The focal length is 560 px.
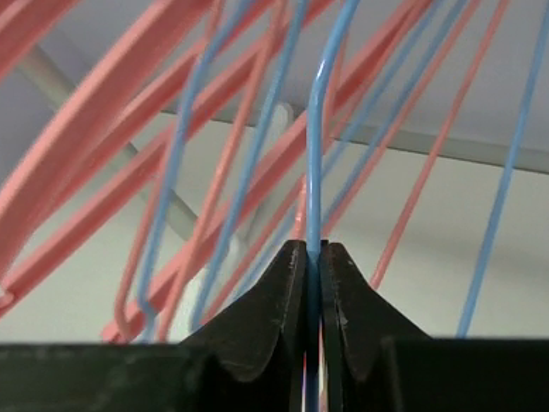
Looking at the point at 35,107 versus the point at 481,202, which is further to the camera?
the point at 35,107

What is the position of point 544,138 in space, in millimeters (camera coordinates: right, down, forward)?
(255, -63, 505)

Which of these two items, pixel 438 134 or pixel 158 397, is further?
pixel 438 134

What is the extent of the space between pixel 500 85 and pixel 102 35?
0.469 meters

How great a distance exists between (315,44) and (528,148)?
23.2 centimetres

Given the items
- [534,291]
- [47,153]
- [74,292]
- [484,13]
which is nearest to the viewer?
[47,153]

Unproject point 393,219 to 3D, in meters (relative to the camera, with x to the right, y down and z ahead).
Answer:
(0.115, 0.013, 0.532)

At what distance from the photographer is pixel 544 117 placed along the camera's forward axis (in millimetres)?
480

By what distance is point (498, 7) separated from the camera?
1.259 feet

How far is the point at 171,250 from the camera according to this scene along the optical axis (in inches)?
23.84

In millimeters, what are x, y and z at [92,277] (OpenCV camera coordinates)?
(-199, 77, 629)

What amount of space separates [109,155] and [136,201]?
1.142 ft

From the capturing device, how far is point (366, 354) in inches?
2.94

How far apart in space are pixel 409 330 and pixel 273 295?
2.9cm

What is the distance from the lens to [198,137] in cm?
68.0

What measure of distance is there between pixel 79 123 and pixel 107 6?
1.622 ft

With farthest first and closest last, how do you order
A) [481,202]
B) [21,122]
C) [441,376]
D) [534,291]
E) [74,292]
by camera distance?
1. [21,122]
2. [74,292]
3. [481,202]
4. [534,291]
5. [441,376]

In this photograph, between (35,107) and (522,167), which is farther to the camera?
(35,107)

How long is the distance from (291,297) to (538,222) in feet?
1.440

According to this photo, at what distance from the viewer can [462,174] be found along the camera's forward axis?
0.528m

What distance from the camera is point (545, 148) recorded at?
51.6 centimetres

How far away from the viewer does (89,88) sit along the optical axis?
6.98 inches

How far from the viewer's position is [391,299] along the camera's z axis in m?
0.496
